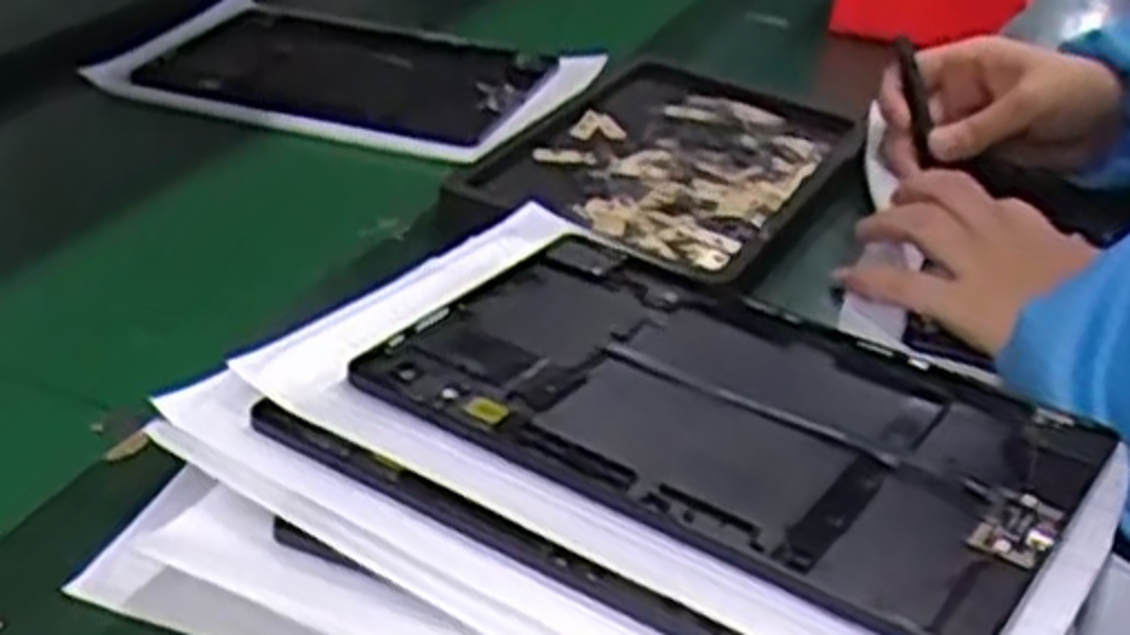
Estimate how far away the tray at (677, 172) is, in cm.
73.2
